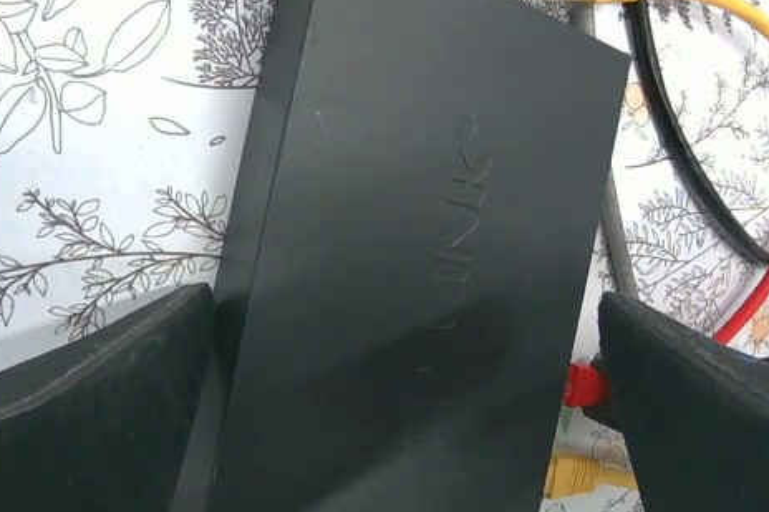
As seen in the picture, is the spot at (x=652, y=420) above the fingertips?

No.

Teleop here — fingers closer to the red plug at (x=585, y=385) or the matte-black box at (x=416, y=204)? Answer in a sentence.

That would be the matte-black box.

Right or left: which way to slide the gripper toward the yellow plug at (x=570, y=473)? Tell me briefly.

Easy: right.

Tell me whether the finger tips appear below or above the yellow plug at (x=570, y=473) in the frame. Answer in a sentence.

The finger tips appear above the yellow plug at (x=570, y=473) in the frame.

